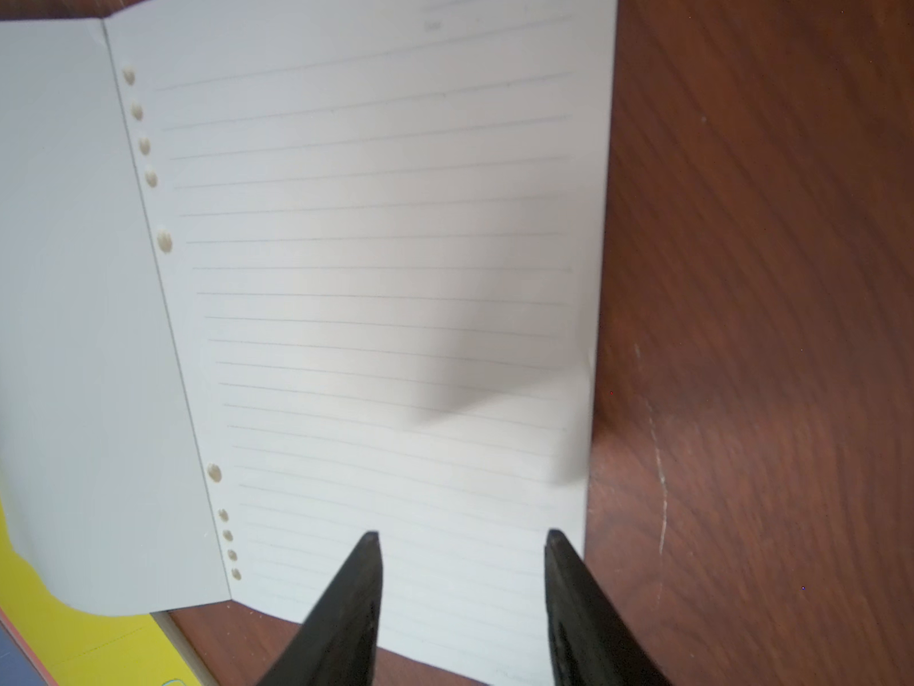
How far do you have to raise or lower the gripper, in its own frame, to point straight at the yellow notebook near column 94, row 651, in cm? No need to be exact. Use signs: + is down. 16
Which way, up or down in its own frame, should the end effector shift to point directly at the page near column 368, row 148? up
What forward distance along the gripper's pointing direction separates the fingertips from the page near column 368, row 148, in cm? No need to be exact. 6
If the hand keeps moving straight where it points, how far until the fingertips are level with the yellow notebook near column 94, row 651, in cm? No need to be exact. 6
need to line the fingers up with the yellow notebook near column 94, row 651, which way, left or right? left
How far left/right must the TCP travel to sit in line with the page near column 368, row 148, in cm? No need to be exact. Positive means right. -3
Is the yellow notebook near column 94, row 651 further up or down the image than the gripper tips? down
